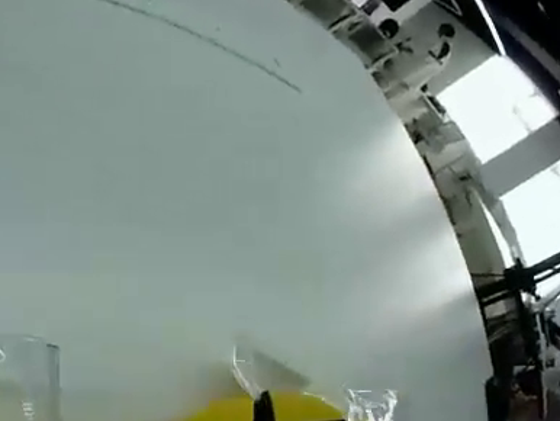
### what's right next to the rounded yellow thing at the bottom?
some clear, shiny plastic-looking pieces

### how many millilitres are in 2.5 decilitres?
there are 250 millilitres in 2.5 decilitres.

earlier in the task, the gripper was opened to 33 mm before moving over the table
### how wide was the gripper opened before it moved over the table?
it was opened to 33 mm.

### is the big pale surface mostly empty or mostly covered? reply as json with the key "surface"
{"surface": "mostly empty"}

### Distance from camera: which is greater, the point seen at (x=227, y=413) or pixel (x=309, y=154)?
pixel (x=309, y=154)

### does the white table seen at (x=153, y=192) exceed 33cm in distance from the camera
no

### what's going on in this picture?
it's a tilted wide-angle view over a white tabletop, with a rounded yellow thing and some clear see-through items along the bottom edge and a bright, cluttered room at the right.

